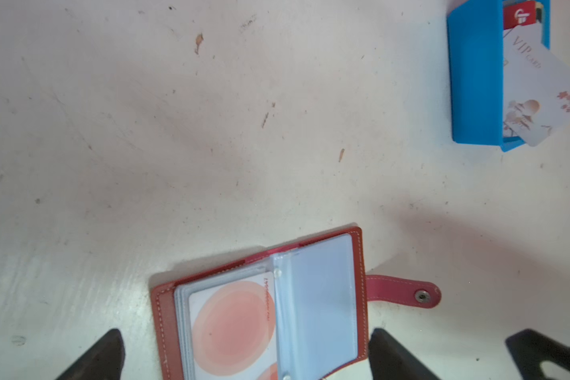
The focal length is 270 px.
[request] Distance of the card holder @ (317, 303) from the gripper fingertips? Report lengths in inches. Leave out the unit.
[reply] 4.5
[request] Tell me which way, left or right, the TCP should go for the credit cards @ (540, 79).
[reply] right
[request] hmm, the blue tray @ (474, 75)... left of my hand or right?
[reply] right
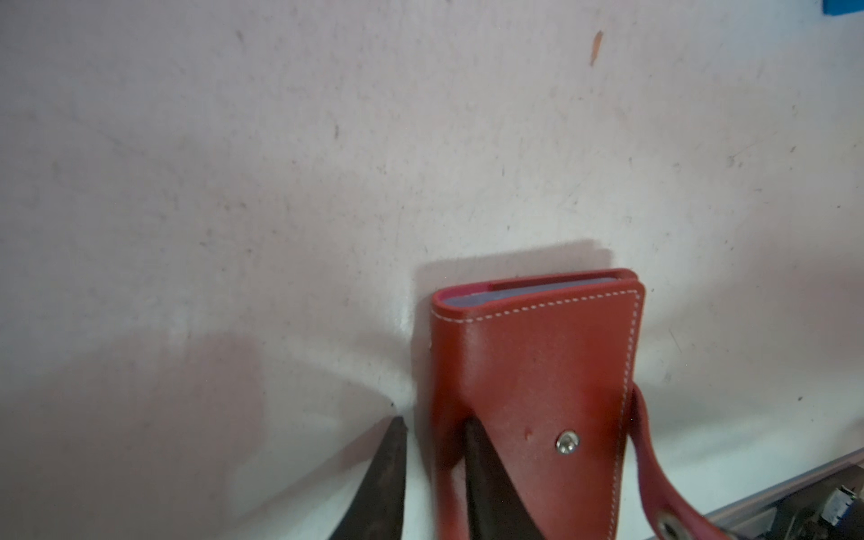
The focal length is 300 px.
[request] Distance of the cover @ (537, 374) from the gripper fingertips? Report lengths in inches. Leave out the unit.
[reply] 1.5
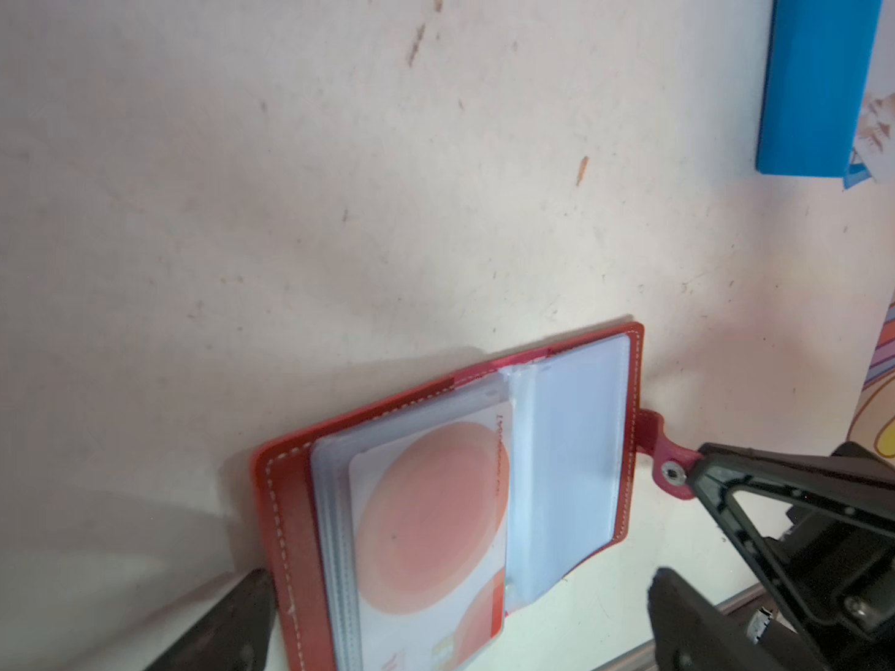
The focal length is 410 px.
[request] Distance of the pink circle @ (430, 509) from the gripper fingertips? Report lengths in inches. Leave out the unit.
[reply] 1.1
